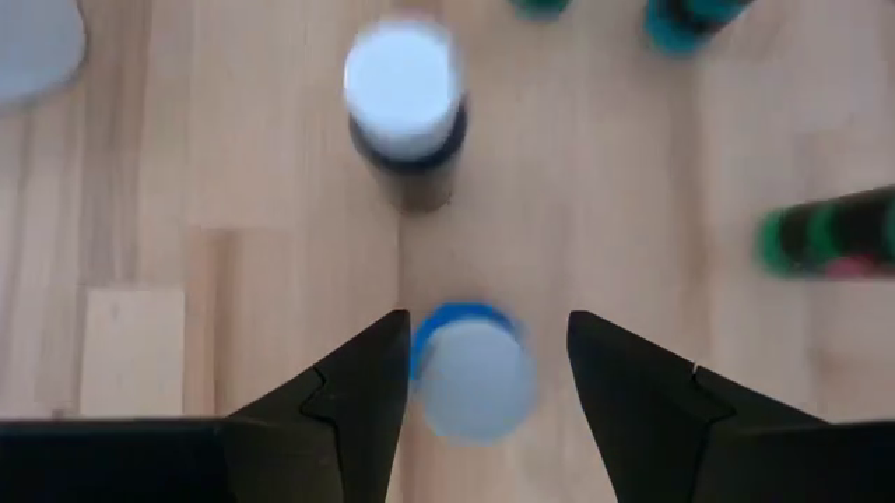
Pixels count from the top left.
How much more forward travel do the fingers need to be level with the white cap located at <402, 63>?
Answer:
1.1 cm
To center the gripper on the white cap located at <402, 63>, go left or right?
Answer:
left
quick one: wrist camera frame, up or down for the fingers to point at the white cap located at <402, 63>
Answer:
up
